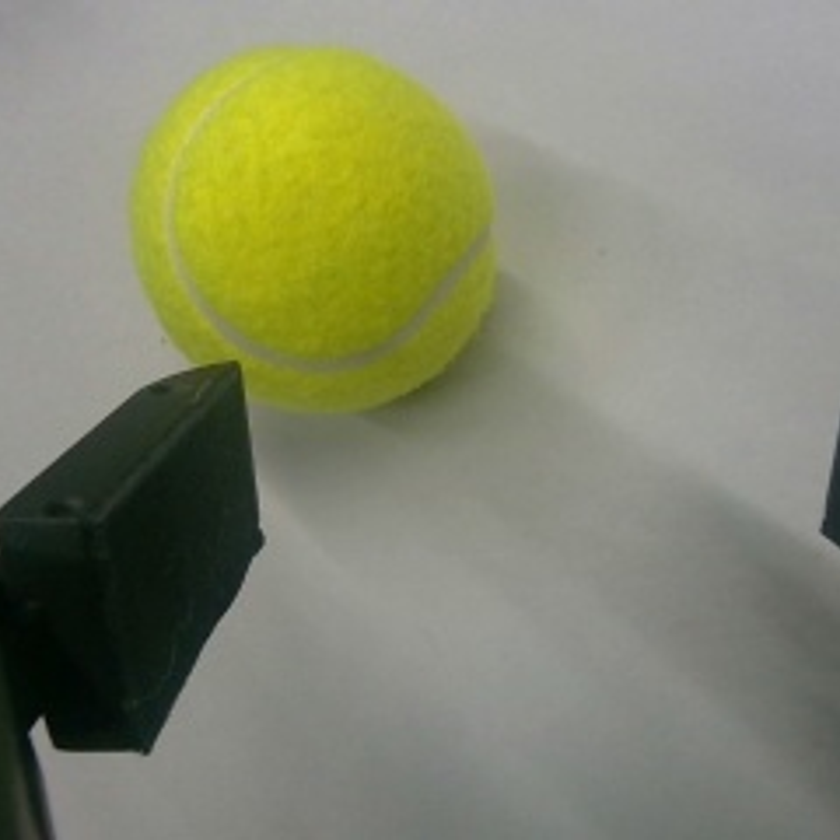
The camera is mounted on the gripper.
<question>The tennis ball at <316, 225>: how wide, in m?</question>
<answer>Around 0.058m.</answer>
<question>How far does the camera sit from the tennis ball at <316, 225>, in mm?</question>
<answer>Around 112mm.</answer>
